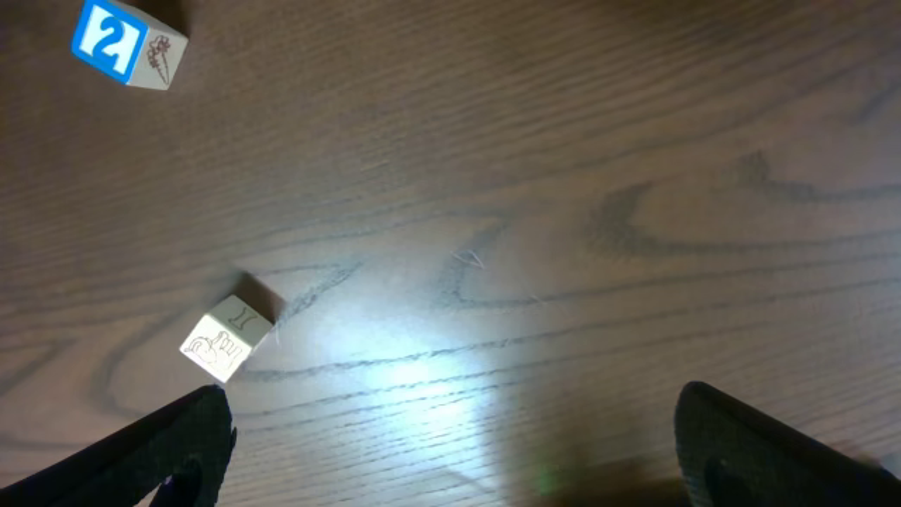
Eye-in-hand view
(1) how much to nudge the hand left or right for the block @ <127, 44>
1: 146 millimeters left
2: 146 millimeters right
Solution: 1
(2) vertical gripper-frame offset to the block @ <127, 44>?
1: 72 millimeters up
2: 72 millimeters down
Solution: 1
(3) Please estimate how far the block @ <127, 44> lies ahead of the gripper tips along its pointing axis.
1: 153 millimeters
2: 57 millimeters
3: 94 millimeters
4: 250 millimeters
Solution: 1
